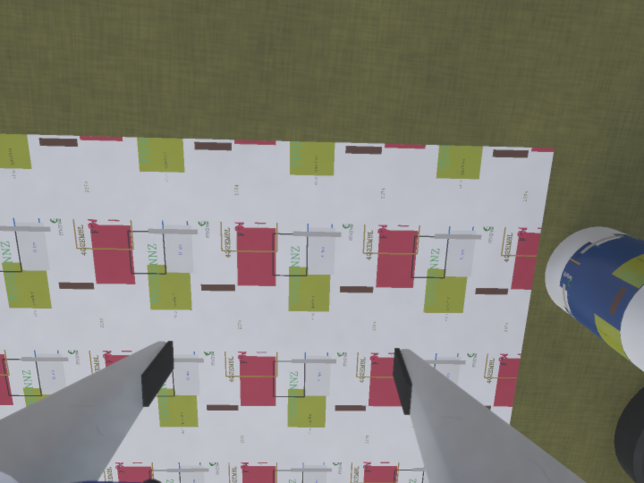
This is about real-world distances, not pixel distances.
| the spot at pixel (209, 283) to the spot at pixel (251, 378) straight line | 6 centimetres |
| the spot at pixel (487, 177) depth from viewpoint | 23 centimetres |
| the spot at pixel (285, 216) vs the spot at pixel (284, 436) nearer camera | the spot at pixel (285, 216) |
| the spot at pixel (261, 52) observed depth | 21 centimetres |
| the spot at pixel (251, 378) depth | 26 centimetres |
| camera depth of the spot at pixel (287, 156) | 23 centimetres |
